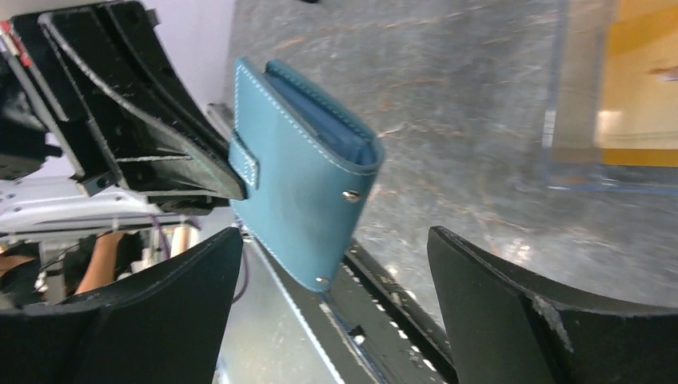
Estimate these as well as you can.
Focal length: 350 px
Input: Could you estimate how far pixel (624, 58) is from the camera in inches?
Output: 6.4 inches
Input: Could you estimate how far the orange-yellow credit cards @ (640, 104) is from the camera in inches?
Output: 6.2 inches
Input: Could you estimate how far pixel (311, 78) is from the camera in inches?
Output: 16.8 inches
Input: Could you estimate how far the card holder @ (303, 200) is from the camera in inches?
Output: 6.4 inches
Input: Could you estimate how far pixel (93, 103) is from the camera in inches?
Output: 7.2 inches
Input: Could you estimate how far pixel (451, 60) is from the camera in inches?
Output: 10.3 inches
Input: Under 6.9 inches from the camera, pixel (498, 230)?
Output: no
Input: 10 inches — is pixel (648, 169) closer than that to the camera?
Output: yes
